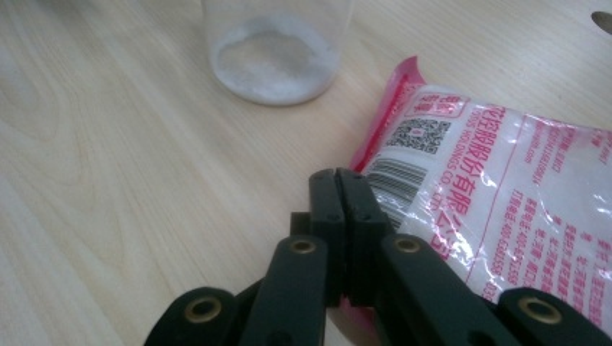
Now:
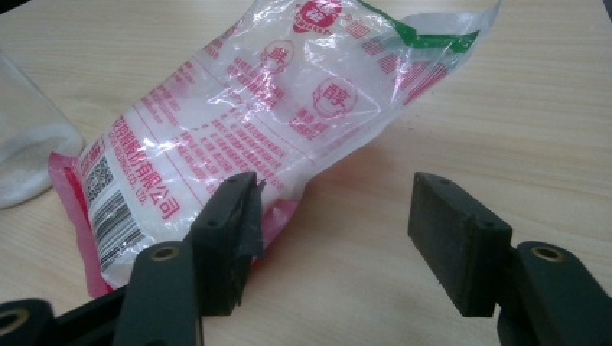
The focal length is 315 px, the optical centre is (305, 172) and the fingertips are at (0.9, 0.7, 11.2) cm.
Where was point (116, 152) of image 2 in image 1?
[463, 134]
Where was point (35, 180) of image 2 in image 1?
[288, 87]
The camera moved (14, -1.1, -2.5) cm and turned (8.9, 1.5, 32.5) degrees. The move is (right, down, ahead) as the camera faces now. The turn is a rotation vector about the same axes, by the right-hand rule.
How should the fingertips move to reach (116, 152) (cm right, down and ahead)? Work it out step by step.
Same point in image 1: (463, 134)
Lens distortion: small
With the camera's turn undone = (463, 134) rotated by (-8.9, -1.5, -32.5) degrees = (419, 107)
Shift in x = 419 - 116 = 303 px
Pixels from centre = 419 - 305 = 114 px
Depth = (focal length * move right - pixels from centre * move ahead) / shift = (315 * 14 - 114 * (-2.5)) / 303 = (4410 - (-285)) / 303 = 4695 / 303 = 15.5 cm
Right of the camera = (x - centre x) * depth / focal length = (116 - 305) * 15.5 / 315 = -9.3 cm
Down from the camera = (y - centre y) * depth / focal length = (152 - 172) * 15.5 / 315 = -1.0 cm
Offset = (right, down, depth) - fingertips = (-9.3, -1.0, 15.5) - (0.9, 0.7, 11.2) = (-10.2, -1.7, 4.3) cm
If I closed now, would that point be between the fingertips? no
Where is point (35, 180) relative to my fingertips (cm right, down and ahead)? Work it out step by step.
Same point in image 1: (288, 87)
Lens distortion: small
With the camera's turn undone = (288, 87) rotated by (-8.9, -1.5, -32.5) degrees = (252, 159)
Shift in x = 252 - 35 = 217 px
Pixels from centre = 252 - 305 = -53 px
Depth = (focal length * move right - pixels from centre * move ahead) / shift = (315 * 14 - (-53) * (-2.5)) / 217 = (4410 - 132.5) / 217 = 4277.5 / 217 = 19.7 cm
Right of the camera ≈ -17.1 cm
Down from the camera ≈ 0.5 cm
Offset = (right, down, depth) - fingertips = (-17.1, 0.5, 19.7) - (0.9, 0.7, 11.2) = (-18.0, -0.2, 8.5) cm
If I closed now, would that point be between the fingertips? no
